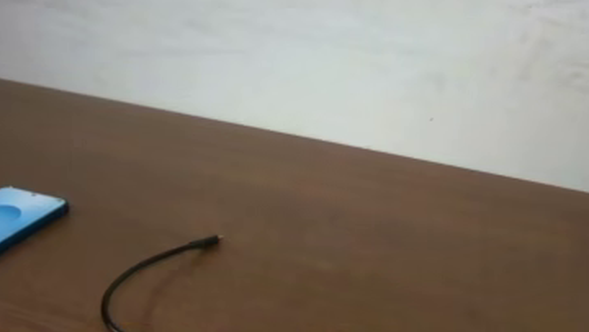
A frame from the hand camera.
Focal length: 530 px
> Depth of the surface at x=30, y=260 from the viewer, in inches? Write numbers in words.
Seventeen inches.
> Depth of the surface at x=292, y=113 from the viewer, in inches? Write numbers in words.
Twenty-seven inches.
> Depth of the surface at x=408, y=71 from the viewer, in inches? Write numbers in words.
Twenty-four inches.
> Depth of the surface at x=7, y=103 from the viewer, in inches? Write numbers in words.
Twenty-nine inches.
